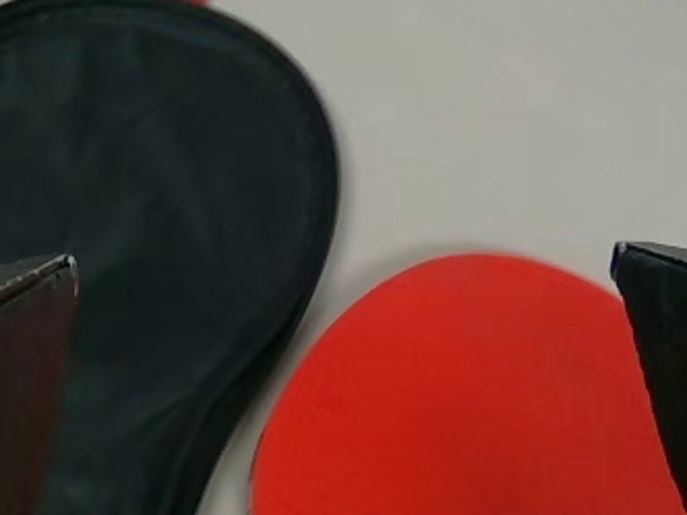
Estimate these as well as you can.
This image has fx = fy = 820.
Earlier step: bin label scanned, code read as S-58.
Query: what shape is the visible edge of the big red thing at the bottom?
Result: Rounded, like an arc
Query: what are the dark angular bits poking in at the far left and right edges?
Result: Gripper fingers
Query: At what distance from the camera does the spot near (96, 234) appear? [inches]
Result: ~10.7 inches.
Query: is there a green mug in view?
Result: No, there's no green mug in view.
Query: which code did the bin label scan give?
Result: The bin label scan gave S-58.
